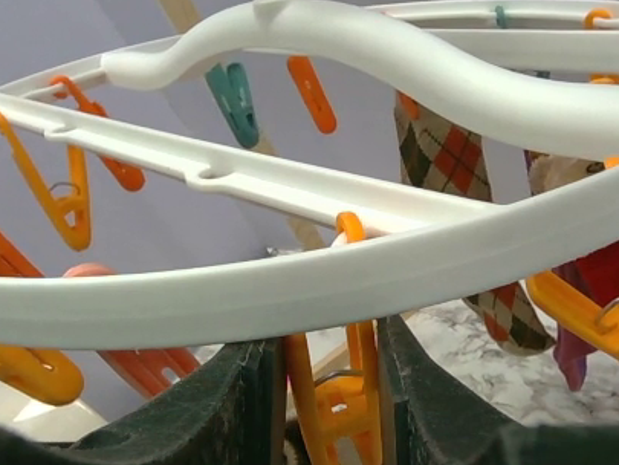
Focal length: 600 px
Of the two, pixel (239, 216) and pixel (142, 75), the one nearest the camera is pixel (142, 75).
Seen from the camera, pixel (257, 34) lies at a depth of 0.244 meters.
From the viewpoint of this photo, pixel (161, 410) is 0.087 meters away.
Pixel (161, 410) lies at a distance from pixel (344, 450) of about 0.085 meters.
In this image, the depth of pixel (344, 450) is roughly 0.159 meters.
